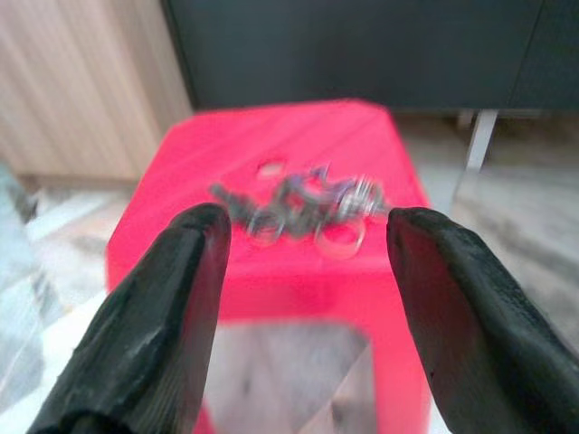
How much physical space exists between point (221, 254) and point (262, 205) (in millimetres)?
202

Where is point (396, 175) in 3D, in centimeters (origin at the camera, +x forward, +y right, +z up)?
(31.7, 9.2, 3.3)

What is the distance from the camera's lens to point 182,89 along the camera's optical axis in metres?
0.913

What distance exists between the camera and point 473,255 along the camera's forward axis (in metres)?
0.067

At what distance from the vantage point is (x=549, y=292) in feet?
2.383

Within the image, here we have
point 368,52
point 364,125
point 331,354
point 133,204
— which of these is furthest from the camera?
point 368,52

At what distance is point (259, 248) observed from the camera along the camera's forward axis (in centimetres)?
25.1

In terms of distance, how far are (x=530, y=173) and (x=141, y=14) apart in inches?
40.45

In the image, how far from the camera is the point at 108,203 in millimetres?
1061

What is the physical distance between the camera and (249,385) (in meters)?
0.649

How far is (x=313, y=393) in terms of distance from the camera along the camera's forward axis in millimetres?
626

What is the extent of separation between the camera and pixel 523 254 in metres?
0.792

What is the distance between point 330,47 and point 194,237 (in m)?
0.830

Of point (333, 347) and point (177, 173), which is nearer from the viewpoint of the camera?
point (177, 173)

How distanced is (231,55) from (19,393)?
0.805 metres

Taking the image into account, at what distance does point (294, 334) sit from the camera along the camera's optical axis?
0.715 metres

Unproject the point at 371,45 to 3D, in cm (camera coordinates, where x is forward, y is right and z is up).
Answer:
(79.1, 17.7, 36.4)

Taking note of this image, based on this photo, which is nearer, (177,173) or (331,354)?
(177,173)

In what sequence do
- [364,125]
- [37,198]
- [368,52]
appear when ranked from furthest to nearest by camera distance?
[37,198] > [368,52] > [364,125]

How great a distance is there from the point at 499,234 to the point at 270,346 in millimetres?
574

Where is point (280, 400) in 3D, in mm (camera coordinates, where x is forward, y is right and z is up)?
(622, -15, -319)

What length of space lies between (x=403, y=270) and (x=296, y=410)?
0.601 m

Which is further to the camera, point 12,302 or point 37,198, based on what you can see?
point 37,198
